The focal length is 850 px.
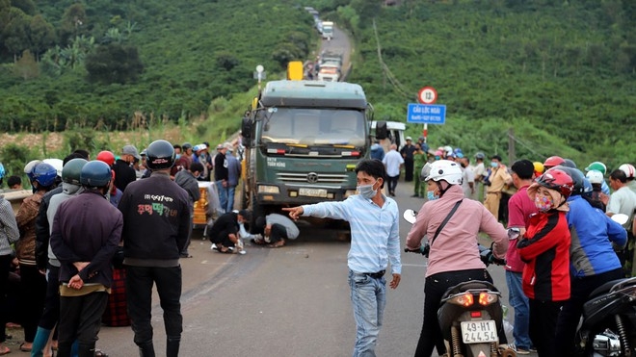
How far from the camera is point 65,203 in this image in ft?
21.6

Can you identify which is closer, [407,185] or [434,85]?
[407,185]

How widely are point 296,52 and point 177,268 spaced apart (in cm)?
7376

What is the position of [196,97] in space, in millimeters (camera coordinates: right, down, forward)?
(-8911, -5917, 61844)

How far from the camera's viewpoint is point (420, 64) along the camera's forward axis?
3100 inches

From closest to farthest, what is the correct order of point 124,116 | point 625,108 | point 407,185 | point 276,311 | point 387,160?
point 276,311 → point 387,160 → point 407,185 → point 124,116 → point 625,108

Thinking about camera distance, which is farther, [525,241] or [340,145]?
[340,145]

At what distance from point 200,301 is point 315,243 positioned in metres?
5.81

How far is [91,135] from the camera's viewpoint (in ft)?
92.4

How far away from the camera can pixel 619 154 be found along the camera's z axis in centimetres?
4175

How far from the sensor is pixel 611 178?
971cm

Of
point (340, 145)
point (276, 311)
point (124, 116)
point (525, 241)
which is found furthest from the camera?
point (124, 116)

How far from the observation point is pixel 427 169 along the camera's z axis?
22.5 feet

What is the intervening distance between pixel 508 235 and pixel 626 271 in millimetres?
4890

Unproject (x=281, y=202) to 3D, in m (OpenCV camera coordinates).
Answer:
(-0.67, 0.45, 15.75)

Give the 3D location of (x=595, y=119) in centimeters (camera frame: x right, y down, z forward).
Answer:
(1893, -402, 5781)

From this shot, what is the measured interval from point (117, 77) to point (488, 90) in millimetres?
34194

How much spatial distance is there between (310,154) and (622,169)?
23.0 ft

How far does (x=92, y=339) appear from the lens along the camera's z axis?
657 cm

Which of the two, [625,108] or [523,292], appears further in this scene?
[625,108]

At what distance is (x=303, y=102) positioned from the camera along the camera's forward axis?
16156 millimetres

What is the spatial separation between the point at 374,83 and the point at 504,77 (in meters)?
15.6

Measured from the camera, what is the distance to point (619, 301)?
649cm
